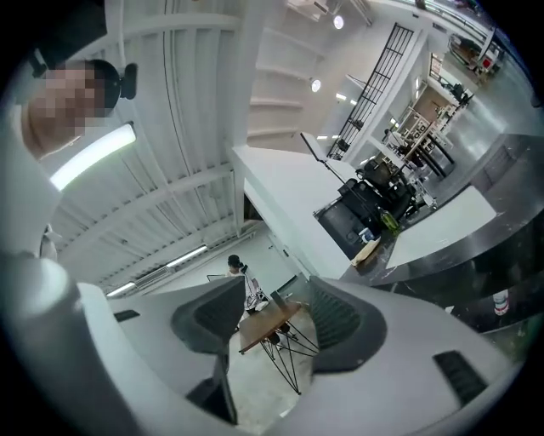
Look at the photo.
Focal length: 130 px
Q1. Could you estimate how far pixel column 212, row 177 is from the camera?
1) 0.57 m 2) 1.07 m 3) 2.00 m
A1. 3

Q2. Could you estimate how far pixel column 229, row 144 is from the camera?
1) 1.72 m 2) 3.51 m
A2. 1

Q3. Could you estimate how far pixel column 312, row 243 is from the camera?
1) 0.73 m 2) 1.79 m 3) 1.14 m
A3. 3

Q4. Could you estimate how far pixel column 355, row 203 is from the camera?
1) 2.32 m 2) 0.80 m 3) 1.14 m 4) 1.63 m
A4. 4

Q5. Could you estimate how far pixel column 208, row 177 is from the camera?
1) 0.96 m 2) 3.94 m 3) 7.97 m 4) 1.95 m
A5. 4

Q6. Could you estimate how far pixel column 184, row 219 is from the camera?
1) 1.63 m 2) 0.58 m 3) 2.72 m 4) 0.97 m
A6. 3

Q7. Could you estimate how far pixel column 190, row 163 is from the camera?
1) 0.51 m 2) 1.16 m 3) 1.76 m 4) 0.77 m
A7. 3

